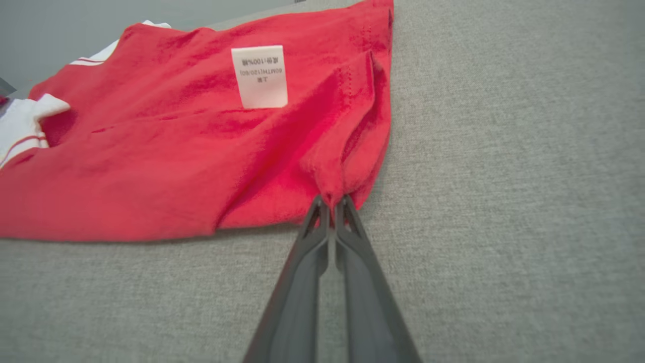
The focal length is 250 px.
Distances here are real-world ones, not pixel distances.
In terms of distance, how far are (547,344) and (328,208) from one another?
90 millimetres

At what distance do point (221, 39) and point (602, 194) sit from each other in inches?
10.95

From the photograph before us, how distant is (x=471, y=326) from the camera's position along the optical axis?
0.090 m

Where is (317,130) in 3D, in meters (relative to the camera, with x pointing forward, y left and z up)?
(0.137, 0.003, 0.027)

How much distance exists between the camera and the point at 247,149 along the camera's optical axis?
12.8 centimetres

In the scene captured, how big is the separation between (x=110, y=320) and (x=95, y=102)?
0.205 meters

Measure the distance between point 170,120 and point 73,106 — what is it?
0.157m

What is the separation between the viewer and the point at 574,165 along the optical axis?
0.363 ft

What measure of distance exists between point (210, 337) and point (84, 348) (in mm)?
71

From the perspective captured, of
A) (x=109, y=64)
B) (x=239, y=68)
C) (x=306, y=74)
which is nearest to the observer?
(x=239, y=68)

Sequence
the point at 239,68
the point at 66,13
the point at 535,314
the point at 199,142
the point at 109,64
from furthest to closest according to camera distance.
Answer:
the point at 66,13
the point at 109,64
the point at 199,142
the point at 239,68
the point at 535,314

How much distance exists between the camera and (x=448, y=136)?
132mm

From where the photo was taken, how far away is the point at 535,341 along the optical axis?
0.084 metres

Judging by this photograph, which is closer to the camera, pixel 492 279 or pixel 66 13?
pixel 492 279

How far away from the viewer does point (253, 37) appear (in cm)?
21.8

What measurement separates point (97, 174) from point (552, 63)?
0.293 meters

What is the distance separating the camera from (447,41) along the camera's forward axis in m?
0.177

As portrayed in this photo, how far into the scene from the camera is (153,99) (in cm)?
18.2

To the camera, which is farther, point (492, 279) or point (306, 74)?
point (306, 74)

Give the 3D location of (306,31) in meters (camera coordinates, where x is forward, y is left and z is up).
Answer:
(0.189, 0.013, 0.114)

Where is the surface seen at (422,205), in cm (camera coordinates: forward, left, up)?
(11.5, -4.6, -1.2)

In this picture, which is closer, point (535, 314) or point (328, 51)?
point (535, 314)

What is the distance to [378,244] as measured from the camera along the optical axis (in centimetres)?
11.1
